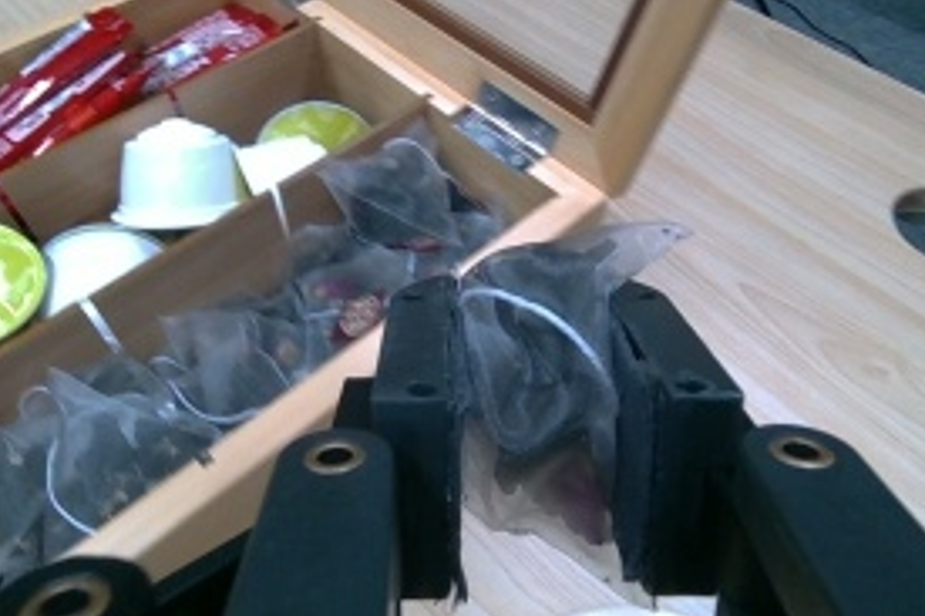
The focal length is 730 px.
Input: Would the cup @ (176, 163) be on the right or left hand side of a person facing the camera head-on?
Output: Right.
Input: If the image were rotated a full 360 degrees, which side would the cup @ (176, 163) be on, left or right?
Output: Left.
